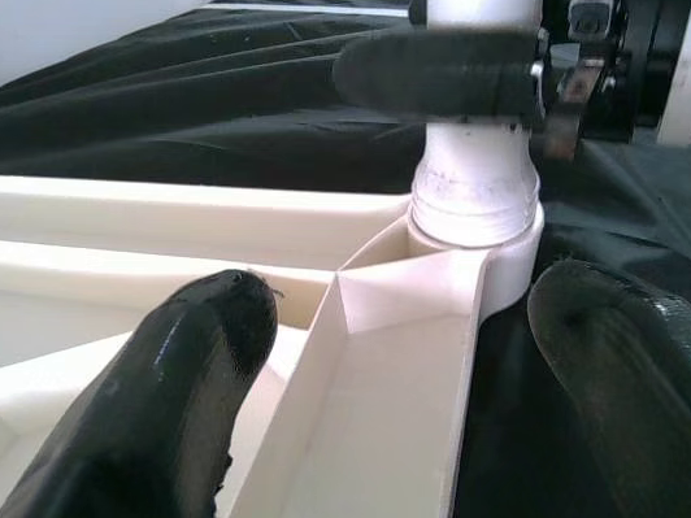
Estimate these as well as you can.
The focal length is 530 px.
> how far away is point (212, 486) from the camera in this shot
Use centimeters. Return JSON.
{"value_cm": 7}
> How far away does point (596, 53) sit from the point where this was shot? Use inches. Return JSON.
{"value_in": 6}
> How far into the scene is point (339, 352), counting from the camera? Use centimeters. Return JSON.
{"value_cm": 20}
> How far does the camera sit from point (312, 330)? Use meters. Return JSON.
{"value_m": 0.18}
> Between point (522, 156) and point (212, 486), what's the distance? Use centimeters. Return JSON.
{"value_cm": 17}
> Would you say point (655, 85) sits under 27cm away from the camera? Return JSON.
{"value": true}
